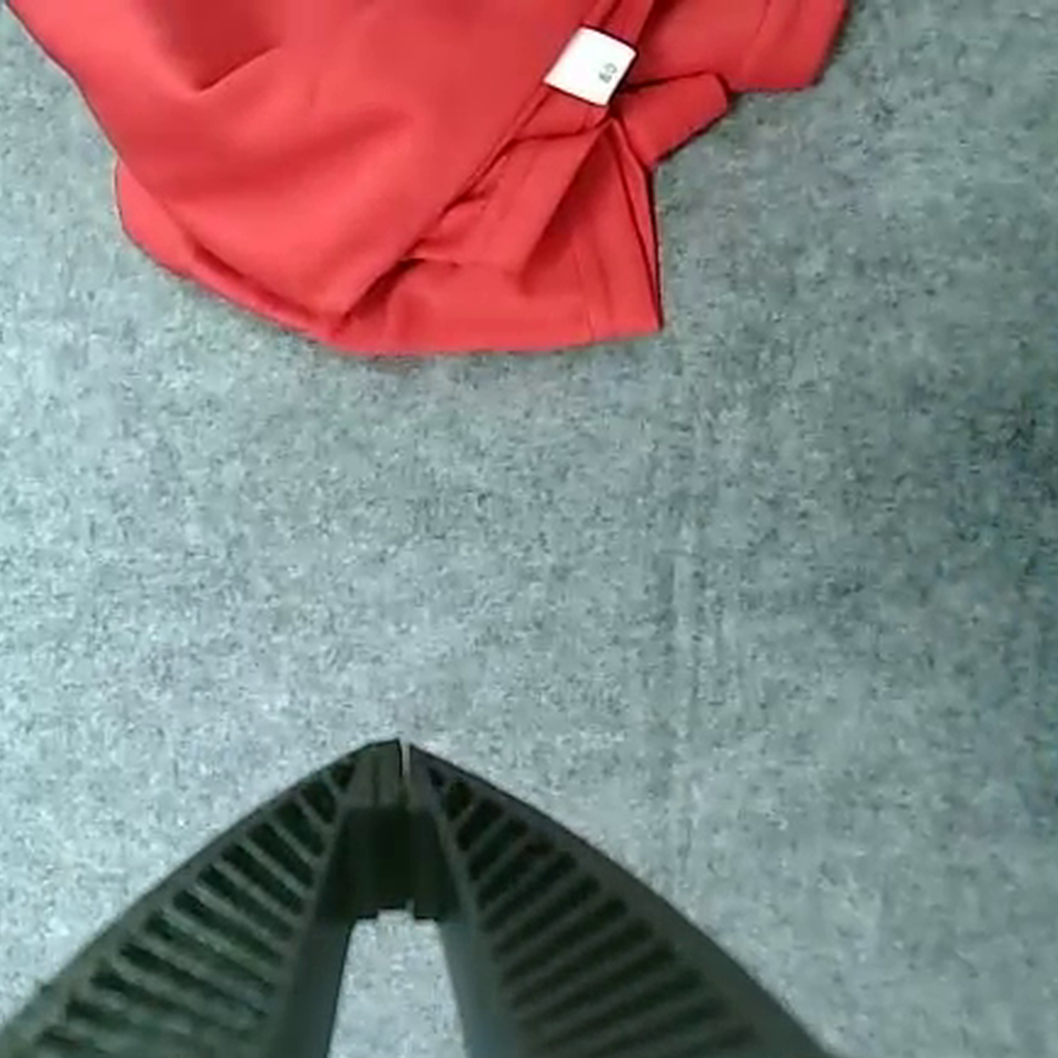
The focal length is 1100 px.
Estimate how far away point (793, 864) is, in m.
0.26
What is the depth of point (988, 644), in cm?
25.4
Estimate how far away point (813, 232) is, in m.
0.27
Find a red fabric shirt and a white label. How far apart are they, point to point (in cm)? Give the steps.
Red fabric shirt: pixel (362, 169), depth ~ 26.2 cm
White label: pixel (588, 71), depth ~ 24.9 cm
Gap in the image plane ~ 5.5 cm
Depth gap = 26.2 - 24.9 = 1.3 cm
Straight-line distance = sqrt(gap in the image plane**2 + depth gap**2) = sqrt(5.5**2 + 1.3**2) = 5.7 cm
